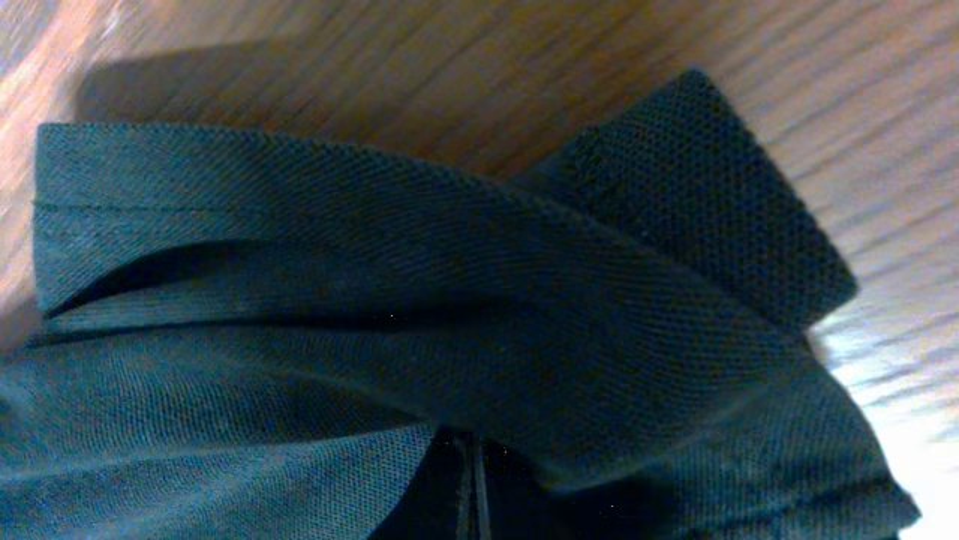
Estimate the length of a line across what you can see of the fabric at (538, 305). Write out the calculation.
Real span ≈ 14.1 cm
Opposite edges: (41, 305), (838, 305)
Span in the image = 838 − 41 = 797 px
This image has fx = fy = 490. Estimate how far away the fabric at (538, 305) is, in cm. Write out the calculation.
Depth = focal length × real span / span in the image = 490 × 14.1 / 797 = 8.7 cm
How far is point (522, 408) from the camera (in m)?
0.078
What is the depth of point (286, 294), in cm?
8.6
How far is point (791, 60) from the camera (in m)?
0.064
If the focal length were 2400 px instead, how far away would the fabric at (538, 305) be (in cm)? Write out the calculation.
Depth = focal length × real span / span in the image = 2400 × 14.1 / 797 = 42.5 cm
